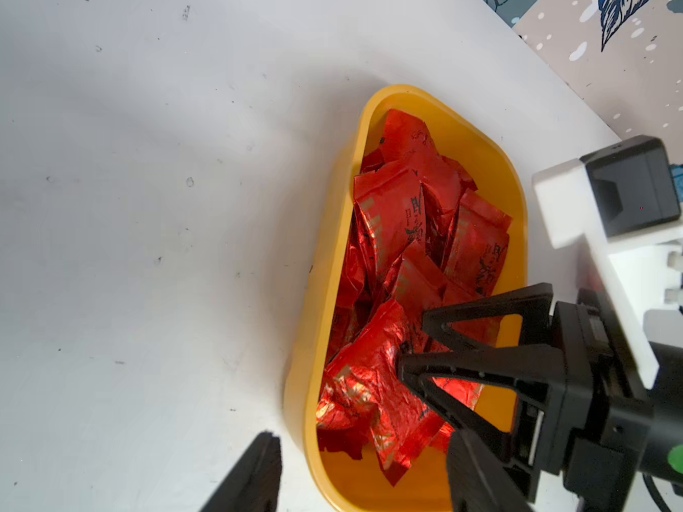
Sideways, where's the heaped tea bags at x=392, y=199 compared to the fingertips? (in cm) right by 1.4 cm
how far do the fingers have to go forward to get to the heaped tea bags at x=392, y=199
(in cm) 13.1 cm
How much up-down offset separates the heaped tea bags at x=392, y=199 from the TCP's approach line in the tool frame? (in cm) up by 2.1 cm
